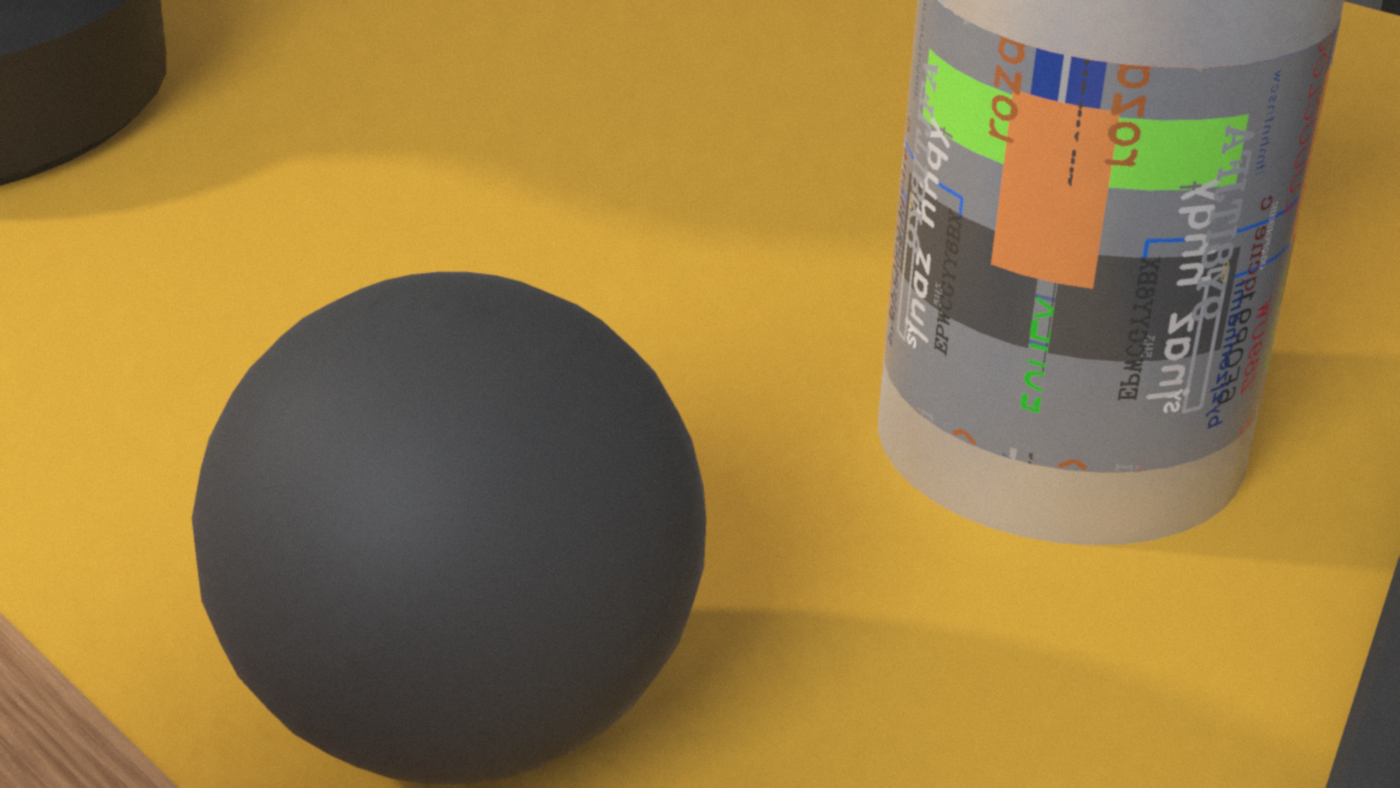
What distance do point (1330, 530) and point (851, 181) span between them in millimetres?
150

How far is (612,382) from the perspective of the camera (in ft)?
0.926

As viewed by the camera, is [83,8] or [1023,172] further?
[83,8]

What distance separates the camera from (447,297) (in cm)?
28.3

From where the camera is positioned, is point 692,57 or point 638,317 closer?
point 638,317

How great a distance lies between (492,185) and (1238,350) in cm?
18.3

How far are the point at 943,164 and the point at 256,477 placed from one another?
0.128 m

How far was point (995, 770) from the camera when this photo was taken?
31.4cm

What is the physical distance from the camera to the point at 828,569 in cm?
35.4

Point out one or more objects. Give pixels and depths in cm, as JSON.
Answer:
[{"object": "ball", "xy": [449, 528], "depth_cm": 26.5}]

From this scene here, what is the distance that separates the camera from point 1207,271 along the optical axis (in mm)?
337

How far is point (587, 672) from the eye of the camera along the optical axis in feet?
0.907

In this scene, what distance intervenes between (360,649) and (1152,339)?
0.143m

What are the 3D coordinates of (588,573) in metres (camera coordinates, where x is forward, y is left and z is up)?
(0.271, 0.014, -0.023)

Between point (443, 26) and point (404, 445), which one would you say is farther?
point (443, 26)

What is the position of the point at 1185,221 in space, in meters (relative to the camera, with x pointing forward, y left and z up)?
(0.331, -0.075, 0.027)

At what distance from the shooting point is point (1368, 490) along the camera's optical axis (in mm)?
380

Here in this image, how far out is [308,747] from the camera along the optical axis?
313mm
